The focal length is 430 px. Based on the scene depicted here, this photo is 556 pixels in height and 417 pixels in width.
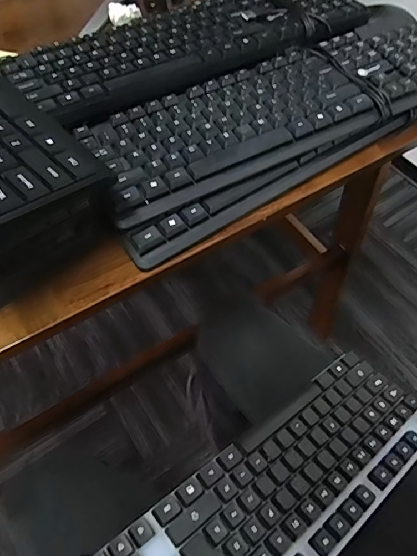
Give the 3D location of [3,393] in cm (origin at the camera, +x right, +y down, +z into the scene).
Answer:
(-50.3, 28.3, 107.0)

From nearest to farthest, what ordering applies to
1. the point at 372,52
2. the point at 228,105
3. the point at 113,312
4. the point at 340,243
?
the point at 228,105
the point at 372,52
the point at 340,243
the point at 113,312

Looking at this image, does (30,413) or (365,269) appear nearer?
(30,413)

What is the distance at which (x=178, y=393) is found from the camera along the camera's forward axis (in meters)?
1.100

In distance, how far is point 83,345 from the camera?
3.705 feet

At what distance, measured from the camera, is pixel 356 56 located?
1.539 ft

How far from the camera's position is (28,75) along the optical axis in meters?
0.420

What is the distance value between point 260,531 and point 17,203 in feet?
1.030

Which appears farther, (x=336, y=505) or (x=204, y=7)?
(x=204, y=7)

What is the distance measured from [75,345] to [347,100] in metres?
0.923

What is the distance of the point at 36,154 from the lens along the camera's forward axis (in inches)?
11.87

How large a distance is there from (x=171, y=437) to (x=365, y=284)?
2.158 ft

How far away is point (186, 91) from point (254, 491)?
15.32 inches

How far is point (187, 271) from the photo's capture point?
1.237 metres

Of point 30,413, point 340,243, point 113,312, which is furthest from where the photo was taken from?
point 113,312

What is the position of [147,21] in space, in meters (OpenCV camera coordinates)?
(-0.070, -0.294, 0.488)

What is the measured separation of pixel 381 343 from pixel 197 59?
3.063ft

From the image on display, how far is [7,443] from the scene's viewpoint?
3.390 ft

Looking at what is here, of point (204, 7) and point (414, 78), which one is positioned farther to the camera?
point (204, 7)

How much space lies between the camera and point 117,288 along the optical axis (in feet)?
1.215

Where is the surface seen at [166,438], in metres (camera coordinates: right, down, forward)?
(-0.099, 0.376, 1.019)

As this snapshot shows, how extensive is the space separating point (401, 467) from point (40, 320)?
0.352 metres

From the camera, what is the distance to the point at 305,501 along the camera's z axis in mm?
376
